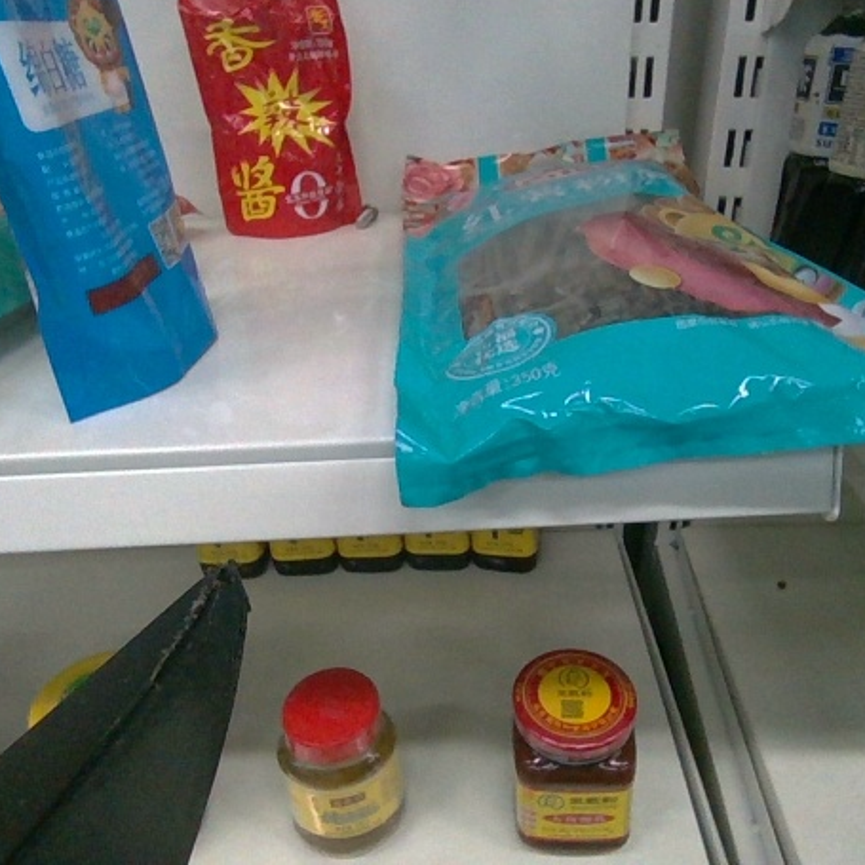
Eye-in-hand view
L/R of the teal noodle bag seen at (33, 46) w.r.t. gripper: left
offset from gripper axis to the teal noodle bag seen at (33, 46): left: 16 cm, up: 5 cm
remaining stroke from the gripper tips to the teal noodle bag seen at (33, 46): 21 cm
